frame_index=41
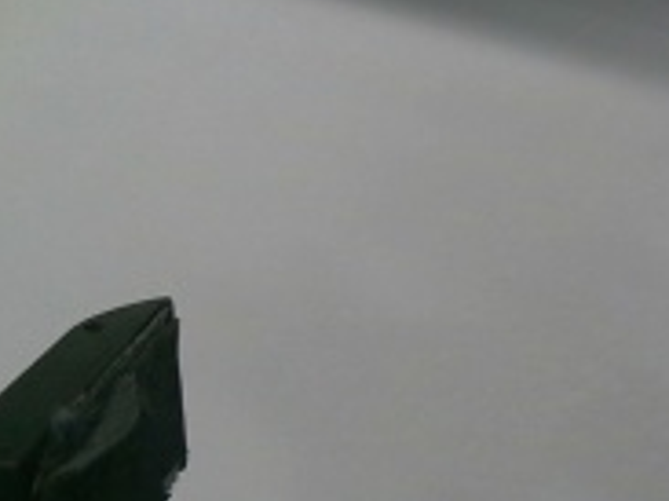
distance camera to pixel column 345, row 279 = 20.6 cm
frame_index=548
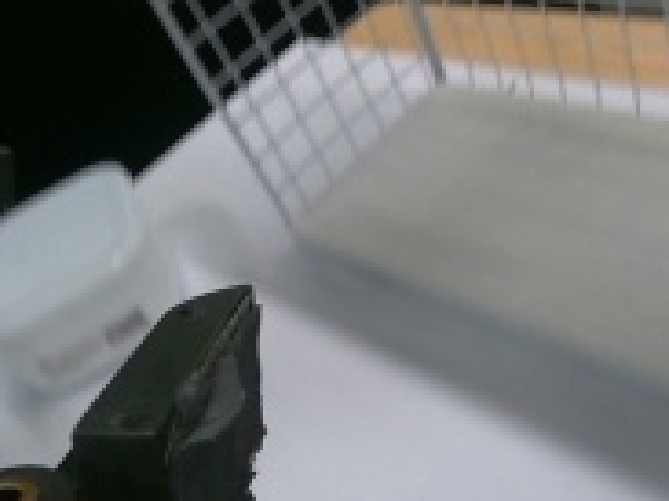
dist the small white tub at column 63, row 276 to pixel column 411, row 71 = 28.1 cm
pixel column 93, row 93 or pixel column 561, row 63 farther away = pixel column 93, row 93
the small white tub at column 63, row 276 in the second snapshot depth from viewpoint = 46.2 cm
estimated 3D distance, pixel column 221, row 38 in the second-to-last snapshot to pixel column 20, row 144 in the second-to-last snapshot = 7.0 cm
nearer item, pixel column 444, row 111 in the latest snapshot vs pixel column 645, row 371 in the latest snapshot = pixel column 645, row 371 in the latest snapshot
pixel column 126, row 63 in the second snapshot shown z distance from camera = 120.4 cm
